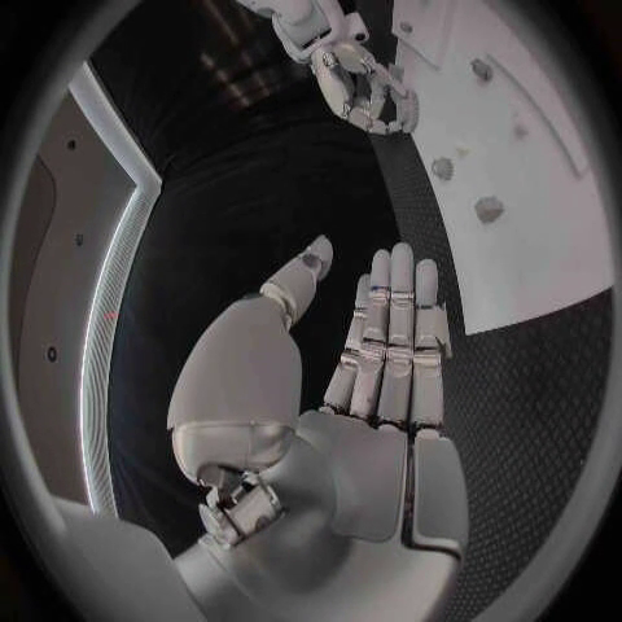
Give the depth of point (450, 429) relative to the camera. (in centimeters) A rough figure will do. Roughly 17 centimeters.
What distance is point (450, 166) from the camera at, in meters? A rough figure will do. 0.13 meters from the camera.
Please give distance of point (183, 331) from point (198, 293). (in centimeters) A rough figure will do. Roughly 18 centimeters in a straight line.
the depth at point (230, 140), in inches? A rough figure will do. I'd say 48 inches.
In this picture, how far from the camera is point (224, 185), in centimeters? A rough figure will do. Maybe 105 centimeters.
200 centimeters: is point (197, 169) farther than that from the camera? no
